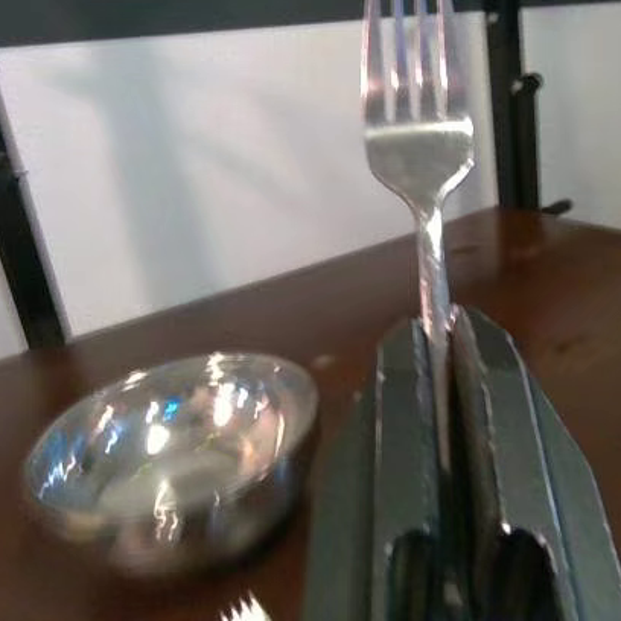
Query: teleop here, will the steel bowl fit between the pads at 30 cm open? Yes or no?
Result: yes
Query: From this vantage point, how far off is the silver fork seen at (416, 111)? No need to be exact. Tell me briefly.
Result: About 13 cm.
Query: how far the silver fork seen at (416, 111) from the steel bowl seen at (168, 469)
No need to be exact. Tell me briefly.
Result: Straight line: 31 cm.
